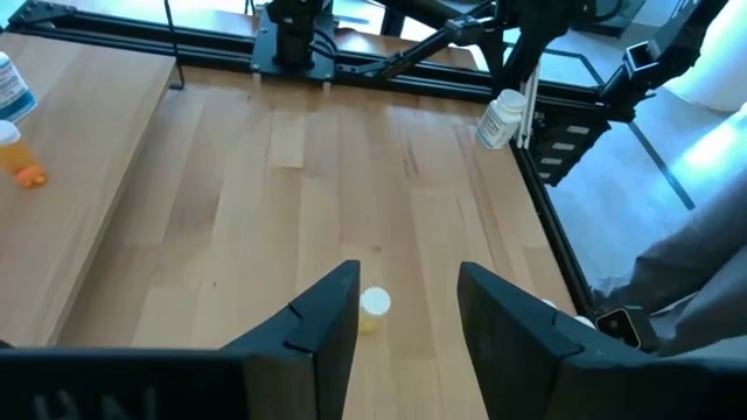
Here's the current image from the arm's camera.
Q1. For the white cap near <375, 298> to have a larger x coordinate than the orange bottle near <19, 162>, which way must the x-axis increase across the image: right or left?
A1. right

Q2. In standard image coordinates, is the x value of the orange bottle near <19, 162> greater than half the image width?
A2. no

